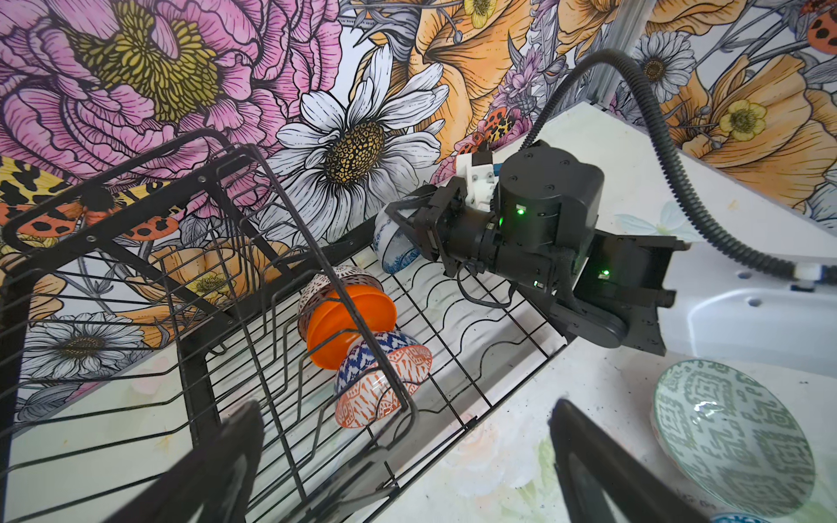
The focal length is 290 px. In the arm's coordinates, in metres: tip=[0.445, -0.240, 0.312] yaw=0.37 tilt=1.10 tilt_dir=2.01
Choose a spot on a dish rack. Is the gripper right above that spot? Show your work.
Dish rack: pixel (199, 385)
Going straight down, the gripper lands at: (440, 462)
Gap right in the picture ≈ -0.300 m
Gap up in the picture ≈ 0.081 m
Picture right, in the arm's axes = (cos(yaw), sin(yaw)) = (cos(0.37), sin(0.37)) = (0.932, 0.362)
Picture up, in the arm's axes = (-sin(yaw), cos(yaw)) = (-0.362, 0.932)
Move = gap right · picture right + gap up · picture up = -0.300 · (0.932, 0.362) + 0.081 · (-0.362, 0.932) = (-0.309, -0.033) m
Target = tip + move = (0.445, -0.240) + (-0.309, -0.033) = (0.136, -0.273) m
Distance to move = √((-0.309)² + (-0.033)²) = 0.311 m
Lined up (within 0.02 m)? 0.311 ≥ 0.02, so no
